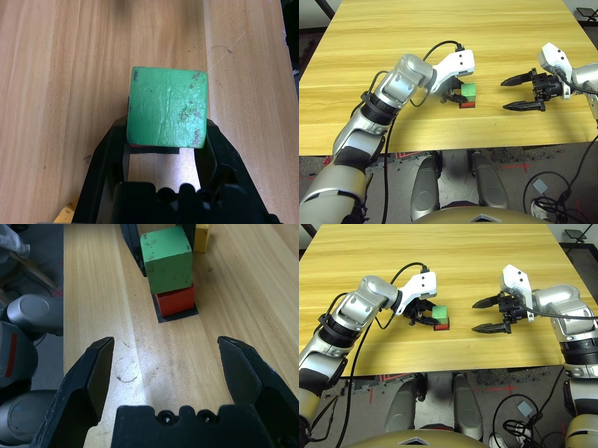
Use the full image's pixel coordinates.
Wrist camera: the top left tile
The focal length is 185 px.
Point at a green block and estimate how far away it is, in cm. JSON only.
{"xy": [167, 113], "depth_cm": 9.0}
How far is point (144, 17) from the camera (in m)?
0.201
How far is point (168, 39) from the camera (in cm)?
19.5
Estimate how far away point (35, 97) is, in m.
0.177
